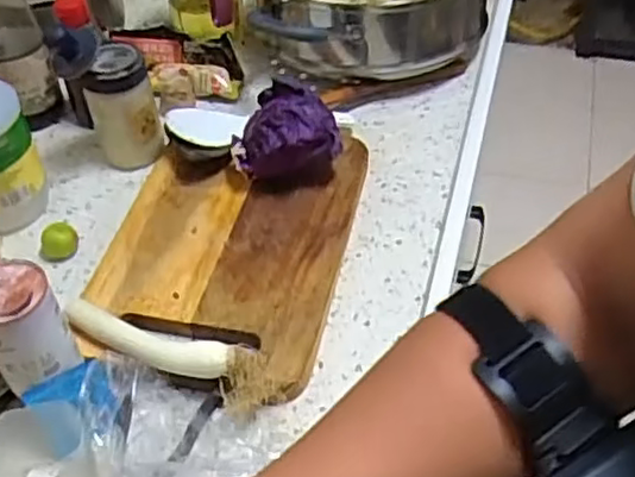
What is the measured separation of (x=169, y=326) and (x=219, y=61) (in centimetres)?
38.5

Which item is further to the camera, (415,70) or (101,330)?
(415,70)

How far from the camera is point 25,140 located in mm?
694

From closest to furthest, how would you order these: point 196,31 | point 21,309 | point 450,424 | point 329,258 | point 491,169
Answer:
point 450,424, point 21,309, point 329,258, point 196,31, point 491,169

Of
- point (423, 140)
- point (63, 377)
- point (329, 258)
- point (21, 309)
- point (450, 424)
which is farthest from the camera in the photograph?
point (423, 140)

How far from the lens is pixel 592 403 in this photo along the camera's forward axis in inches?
12.52

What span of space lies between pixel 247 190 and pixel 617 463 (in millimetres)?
476

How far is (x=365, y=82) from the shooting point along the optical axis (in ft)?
2.742

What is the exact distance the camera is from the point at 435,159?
78.3cm

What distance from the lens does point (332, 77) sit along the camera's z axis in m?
0.849

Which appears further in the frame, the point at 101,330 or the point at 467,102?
the point at 467,102

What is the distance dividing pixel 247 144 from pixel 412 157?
18.0cm

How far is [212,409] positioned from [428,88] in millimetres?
467

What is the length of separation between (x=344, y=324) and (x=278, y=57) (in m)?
0.383

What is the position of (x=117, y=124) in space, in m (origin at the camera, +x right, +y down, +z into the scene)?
(-0.198, -0.113, 0.744)

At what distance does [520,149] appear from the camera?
206.9 cm

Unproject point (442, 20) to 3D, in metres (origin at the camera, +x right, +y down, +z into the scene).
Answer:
(0.135, -0.235, 0.826)

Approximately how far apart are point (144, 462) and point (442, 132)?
0.465 meters

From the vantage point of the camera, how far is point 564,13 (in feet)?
8.911

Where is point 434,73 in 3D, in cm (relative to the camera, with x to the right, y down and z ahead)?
(13.1, -18.5, 85.7)

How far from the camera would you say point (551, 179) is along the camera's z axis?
6.813ft

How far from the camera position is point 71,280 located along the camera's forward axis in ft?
2.218

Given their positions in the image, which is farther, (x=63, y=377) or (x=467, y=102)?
(x=467, y=102)
